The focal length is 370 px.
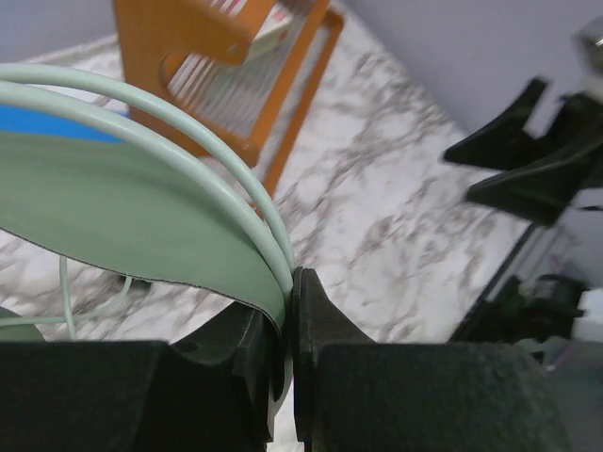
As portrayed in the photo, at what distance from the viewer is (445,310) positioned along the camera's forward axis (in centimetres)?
61.8

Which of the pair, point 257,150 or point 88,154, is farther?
point 257,150

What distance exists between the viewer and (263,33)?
44.4cm

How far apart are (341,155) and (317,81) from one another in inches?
5.80

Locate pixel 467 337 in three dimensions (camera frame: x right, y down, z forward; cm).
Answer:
(26.7, 17.5, 60.1)

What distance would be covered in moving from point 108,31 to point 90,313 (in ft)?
1.460

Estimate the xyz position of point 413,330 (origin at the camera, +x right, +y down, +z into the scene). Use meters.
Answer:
(0.172, 0.158, 0.584)

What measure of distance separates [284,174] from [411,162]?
10.46 inches

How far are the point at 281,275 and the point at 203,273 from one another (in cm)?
2.6

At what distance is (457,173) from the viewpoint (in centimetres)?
74.4

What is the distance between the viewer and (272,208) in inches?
5.30

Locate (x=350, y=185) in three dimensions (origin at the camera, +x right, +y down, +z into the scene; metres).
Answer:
(0.079, -0.079, 0.645)

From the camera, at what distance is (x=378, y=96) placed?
748 millimetres

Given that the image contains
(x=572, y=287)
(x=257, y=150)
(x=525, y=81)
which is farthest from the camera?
(x=525, y=81)

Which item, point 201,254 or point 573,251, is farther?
point 573,251

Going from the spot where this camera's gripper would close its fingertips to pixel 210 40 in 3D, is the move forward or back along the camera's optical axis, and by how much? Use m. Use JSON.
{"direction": "forward", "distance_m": 0.140}

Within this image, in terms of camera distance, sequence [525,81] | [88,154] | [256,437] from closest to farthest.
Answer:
1. [256,437]
2. [88,154]
3. [525,81]

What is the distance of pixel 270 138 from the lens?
622mm

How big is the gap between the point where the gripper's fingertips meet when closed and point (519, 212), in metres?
0.274

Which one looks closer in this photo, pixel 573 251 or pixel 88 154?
pixel 88 154

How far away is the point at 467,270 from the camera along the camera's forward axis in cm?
66.4

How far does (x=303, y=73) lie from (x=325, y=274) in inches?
15.13

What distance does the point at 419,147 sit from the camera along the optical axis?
73.4 cm

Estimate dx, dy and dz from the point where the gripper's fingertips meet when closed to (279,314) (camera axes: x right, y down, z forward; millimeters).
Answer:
(-1, 6, -40)

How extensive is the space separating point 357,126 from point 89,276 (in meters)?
0.509

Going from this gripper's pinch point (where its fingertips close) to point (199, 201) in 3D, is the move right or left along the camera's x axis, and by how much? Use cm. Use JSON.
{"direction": "left", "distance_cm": 2.5}

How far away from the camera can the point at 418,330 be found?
0.588 m
